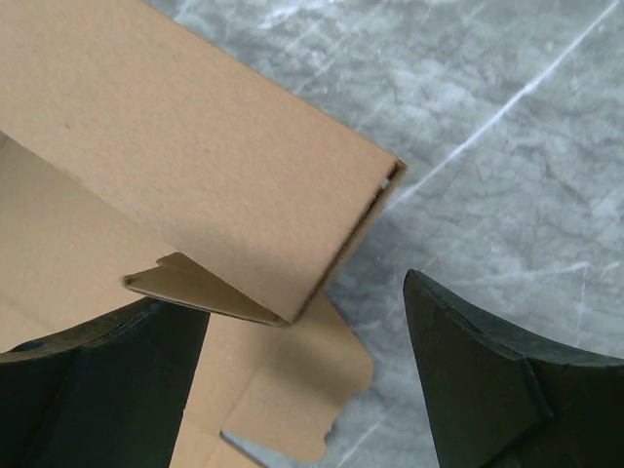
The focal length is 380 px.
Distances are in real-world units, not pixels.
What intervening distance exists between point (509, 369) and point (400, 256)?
12.4 cm

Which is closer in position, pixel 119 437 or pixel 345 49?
pixel 119 437

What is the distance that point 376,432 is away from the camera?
189 millimetres

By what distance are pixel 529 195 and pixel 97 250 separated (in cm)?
21.8

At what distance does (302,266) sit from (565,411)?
0.194ft

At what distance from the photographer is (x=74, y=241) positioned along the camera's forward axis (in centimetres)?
19.3

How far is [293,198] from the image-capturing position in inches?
3.76

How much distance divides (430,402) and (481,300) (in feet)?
0.288

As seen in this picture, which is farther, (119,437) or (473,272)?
(473,272)

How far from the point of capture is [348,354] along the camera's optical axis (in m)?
0.187

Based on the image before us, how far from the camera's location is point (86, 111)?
99 mm

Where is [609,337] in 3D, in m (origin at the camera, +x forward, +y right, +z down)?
(0.186, 0.142, 0.052)

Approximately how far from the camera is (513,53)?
18.7cm

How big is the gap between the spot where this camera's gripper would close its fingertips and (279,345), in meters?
0.055

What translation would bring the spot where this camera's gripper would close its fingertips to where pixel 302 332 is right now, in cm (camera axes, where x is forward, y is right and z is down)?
(3.9, -0.3, 3.1)

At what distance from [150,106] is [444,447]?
0.387 ft

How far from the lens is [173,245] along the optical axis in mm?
97

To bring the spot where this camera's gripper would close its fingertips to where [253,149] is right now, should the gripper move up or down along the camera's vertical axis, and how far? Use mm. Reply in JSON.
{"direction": "up", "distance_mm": 39}

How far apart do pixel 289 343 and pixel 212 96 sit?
0.127 m

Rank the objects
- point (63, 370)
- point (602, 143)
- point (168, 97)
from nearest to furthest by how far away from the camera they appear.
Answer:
1. point (63, 370)
2. point (168, 97)
3. point (602, 143)

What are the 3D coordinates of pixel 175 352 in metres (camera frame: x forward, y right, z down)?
(0.113, -0.043, 0.036)

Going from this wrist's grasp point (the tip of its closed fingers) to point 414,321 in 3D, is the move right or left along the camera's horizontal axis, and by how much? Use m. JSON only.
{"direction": "right", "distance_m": 0.039}

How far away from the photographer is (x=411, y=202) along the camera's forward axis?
0.189 metres

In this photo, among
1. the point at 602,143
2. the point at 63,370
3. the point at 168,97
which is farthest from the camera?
the point at 602,143

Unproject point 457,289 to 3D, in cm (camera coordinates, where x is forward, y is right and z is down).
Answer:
(18.8, 6.8, 2.8)

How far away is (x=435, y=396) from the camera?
108 mm

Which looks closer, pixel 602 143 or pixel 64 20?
pixel 64 20
